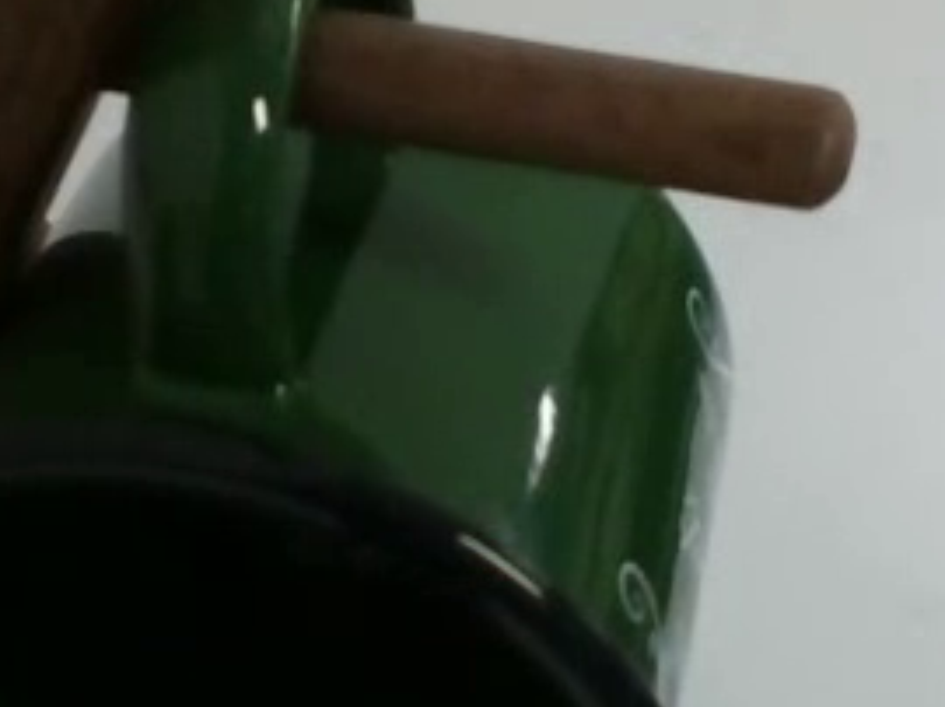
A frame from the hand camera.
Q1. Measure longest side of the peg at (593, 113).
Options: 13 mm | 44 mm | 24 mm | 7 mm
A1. 44 mm

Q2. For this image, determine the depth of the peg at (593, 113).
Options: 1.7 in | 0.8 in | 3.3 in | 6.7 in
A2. 6.7 in

